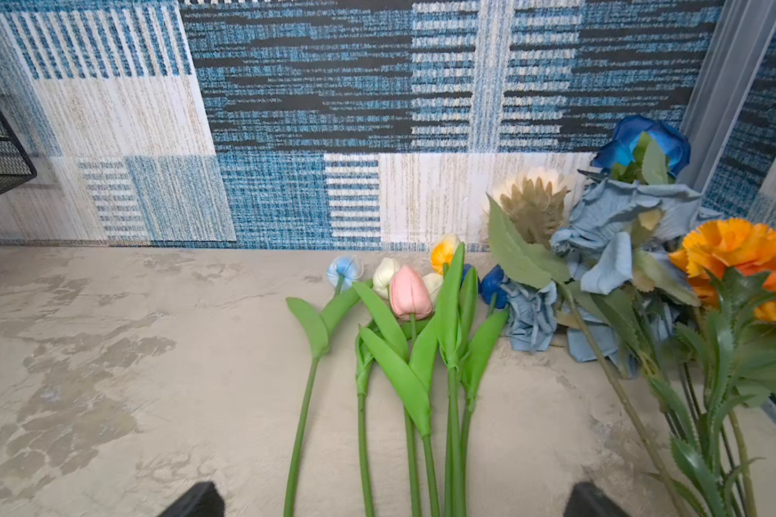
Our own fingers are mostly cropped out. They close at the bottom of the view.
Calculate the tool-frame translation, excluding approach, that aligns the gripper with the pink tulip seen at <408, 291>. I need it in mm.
15 mm to the right and 44 mm down.
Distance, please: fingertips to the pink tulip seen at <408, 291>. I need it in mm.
222 mm.
